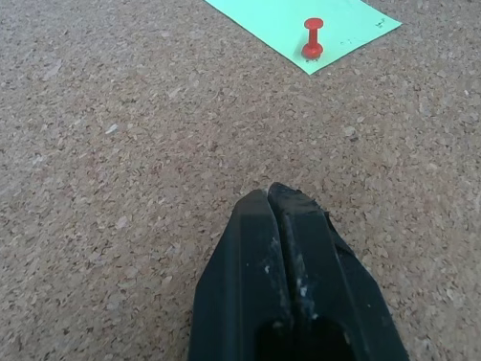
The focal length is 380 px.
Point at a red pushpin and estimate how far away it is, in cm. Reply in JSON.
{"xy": [313, 37], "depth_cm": 13.9}
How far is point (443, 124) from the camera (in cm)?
12.4
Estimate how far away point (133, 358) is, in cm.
8.5
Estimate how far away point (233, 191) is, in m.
0.11
